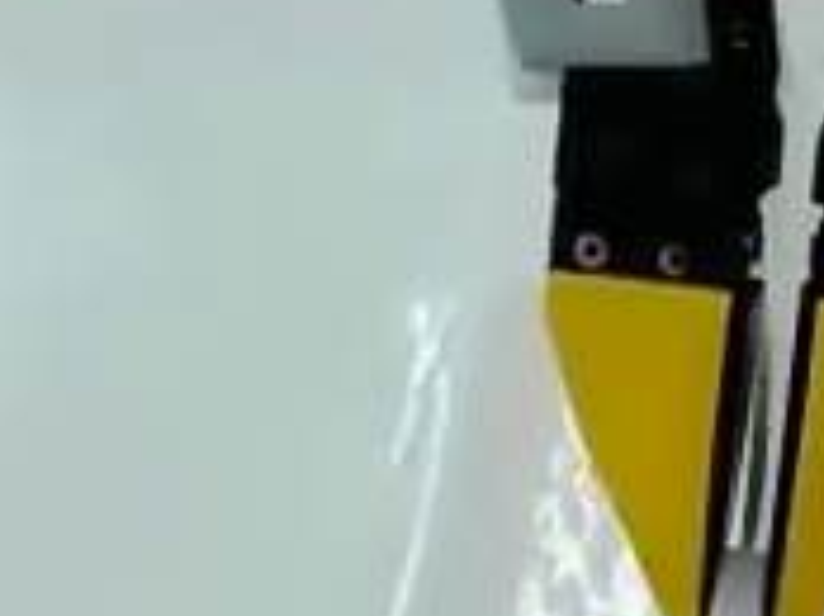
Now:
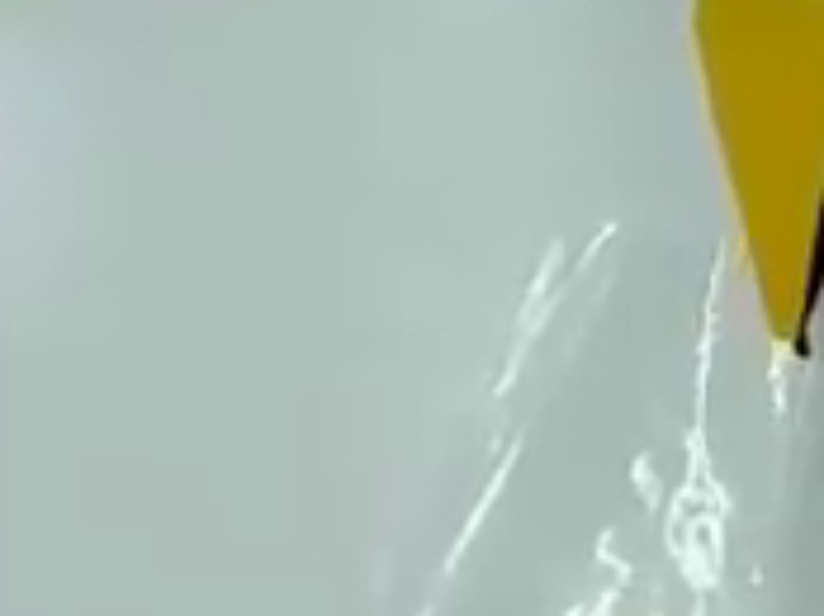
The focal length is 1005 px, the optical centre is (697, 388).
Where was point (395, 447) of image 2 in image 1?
[346, 506]
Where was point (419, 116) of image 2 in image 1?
[355, 166]
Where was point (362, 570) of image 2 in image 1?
out of view
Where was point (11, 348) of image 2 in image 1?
out of view
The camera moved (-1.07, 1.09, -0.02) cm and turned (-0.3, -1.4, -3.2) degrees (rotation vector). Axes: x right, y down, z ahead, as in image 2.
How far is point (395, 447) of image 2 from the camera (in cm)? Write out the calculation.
Same point in image 1: (346, 506)
Lens distortion: too large to triangulate
Depth by eye ≈ 30.3 cm
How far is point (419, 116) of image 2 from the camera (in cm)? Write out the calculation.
Same point in image 1: (355, 166)
Lens distortion: too large to triangulate
Depth by eye ≈ 37.5 cm
